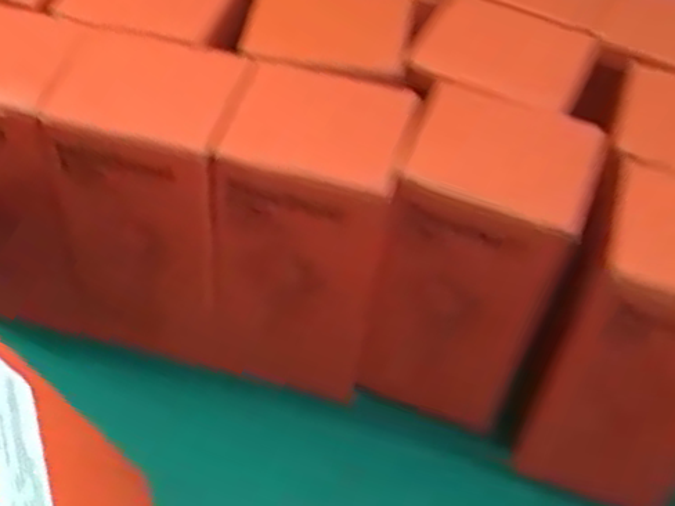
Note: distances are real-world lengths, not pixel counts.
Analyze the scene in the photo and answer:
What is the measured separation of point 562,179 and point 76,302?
27.6 cm

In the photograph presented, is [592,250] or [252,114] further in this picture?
[252,114]

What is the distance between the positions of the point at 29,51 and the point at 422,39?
0.705 ft

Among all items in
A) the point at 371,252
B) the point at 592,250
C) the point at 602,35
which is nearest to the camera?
the point at 592,250

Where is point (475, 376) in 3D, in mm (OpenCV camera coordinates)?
(73, 66, 466)

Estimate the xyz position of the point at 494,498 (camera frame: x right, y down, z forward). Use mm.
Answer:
(87, 137, 489)

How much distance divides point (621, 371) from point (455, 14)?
210 millimetres

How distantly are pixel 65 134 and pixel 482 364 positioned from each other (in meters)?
0.238

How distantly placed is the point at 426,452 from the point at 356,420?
0.147ft

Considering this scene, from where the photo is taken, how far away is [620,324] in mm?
389

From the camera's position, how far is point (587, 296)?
39.4 cm

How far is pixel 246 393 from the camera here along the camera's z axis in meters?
0.526

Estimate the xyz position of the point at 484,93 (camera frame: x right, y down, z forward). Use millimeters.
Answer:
(73, -79, 437)

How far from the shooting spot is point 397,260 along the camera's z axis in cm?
41.9

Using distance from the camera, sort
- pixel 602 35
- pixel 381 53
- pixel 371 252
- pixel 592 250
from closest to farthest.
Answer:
1. pixel 592 250
2. pixel 371 252
3. pixel 602 35
4. pixel 381 53

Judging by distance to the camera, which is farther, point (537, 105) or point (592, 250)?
point (537, 105)

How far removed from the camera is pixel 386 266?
42.4 centimetres

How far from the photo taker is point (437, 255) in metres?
0.411

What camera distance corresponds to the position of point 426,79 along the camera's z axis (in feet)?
1.478

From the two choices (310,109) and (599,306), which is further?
(310,109)

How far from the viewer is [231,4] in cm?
52.7

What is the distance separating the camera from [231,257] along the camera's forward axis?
445 millimetres

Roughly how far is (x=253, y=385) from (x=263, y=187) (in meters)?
0.166
